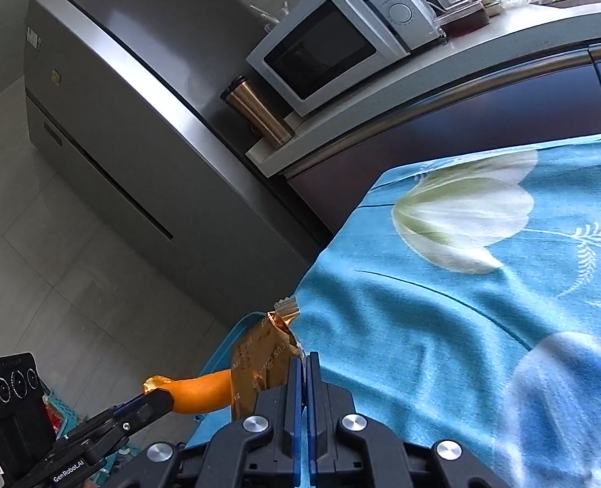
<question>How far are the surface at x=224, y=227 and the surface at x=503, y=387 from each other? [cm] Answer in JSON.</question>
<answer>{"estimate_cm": 79.5}</answer>
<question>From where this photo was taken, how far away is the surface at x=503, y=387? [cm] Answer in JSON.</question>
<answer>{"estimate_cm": 11.7}</answer>
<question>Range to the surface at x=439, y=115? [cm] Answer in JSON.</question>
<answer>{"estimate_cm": 44.5}</answer>
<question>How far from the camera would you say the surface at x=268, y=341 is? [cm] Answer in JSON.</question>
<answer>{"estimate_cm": 13.3}</answer>
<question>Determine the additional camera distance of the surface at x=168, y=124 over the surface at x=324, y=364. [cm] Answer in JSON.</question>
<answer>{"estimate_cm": 40.1}</answer>
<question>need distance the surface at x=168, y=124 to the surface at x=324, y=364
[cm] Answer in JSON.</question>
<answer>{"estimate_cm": 63.5}</answer>
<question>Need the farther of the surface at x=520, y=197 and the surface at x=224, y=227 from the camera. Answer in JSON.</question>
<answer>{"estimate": "surface at x=224, y=227"}</answer>
